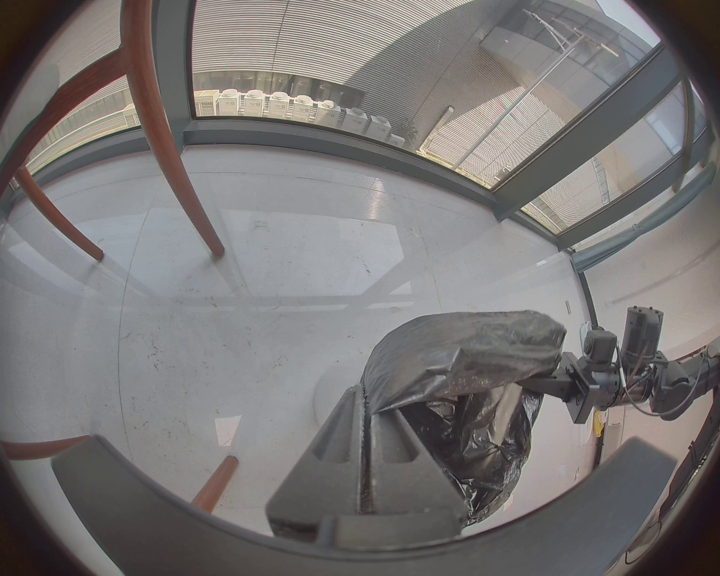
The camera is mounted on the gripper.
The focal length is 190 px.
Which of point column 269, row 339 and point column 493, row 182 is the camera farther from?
point column 493, row 182
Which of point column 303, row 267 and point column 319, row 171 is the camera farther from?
point column 319, row 171
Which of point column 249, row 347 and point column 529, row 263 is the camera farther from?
point column 529, row 263
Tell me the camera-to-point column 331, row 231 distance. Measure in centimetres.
46.8 centimetres
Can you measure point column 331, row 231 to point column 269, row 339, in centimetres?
28.7 centimetres
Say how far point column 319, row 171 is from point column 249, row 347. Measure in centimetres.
50.0 centimetres
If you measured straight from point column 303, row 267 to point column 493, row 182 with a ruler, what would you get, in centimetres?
104.6 centimetres
